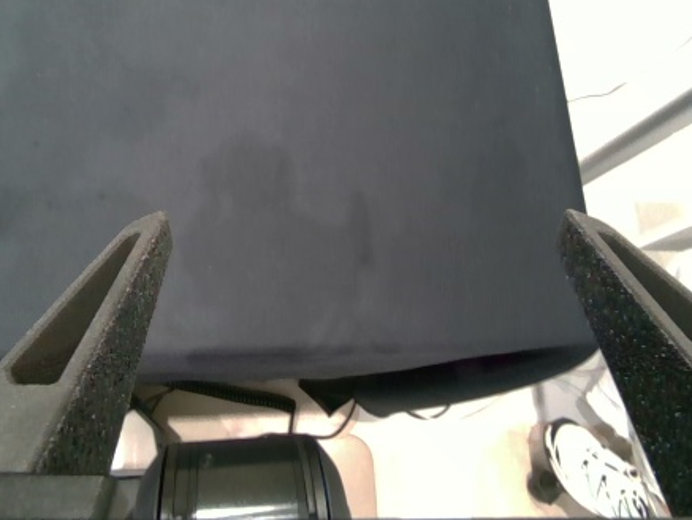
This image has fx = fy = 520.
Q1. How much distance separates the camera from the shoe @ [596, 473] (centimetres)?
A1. 102.2

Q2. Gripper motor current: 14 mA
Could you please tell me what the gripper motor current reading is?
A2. It is 14 mA.

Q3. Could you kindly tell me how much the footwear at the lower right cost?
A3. I can't tell from a photo.

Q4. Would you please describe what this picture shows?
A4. A gripper's two dark fingers are held over a flat surface covered in dark fabric, with cables, a light floor and part of a shoe visible beyond its edge.

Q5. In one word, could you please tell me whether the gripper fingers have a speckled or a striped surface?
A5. Speckled

